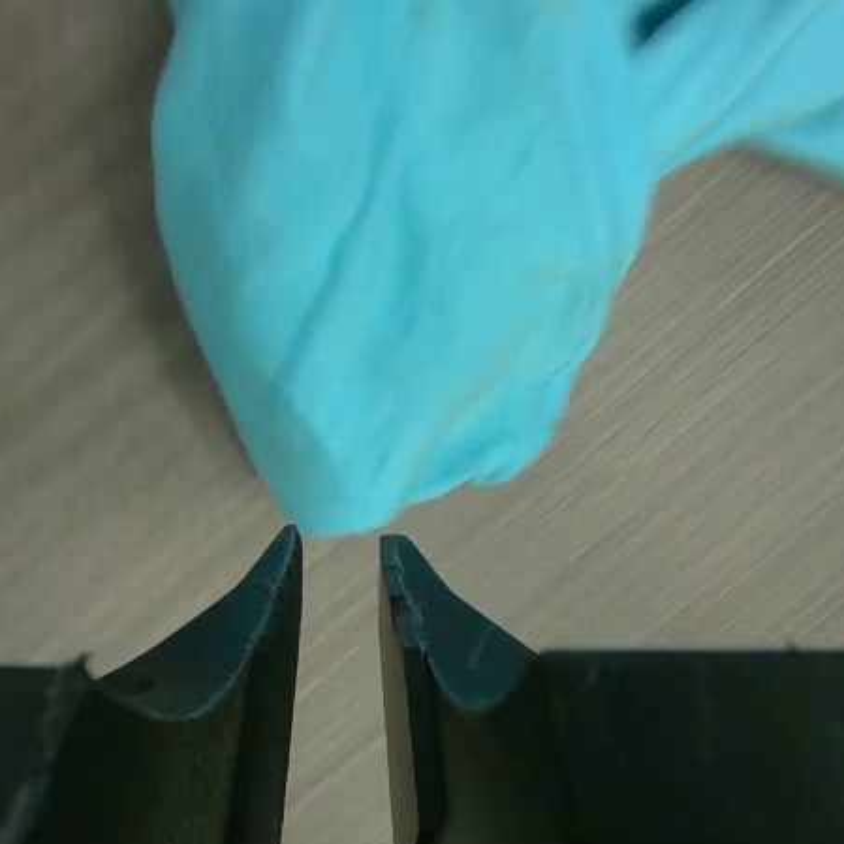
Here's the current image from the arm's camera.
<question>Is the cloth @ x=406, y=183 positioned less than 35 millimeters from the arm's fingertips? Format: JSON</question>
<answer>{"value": false}</answer>
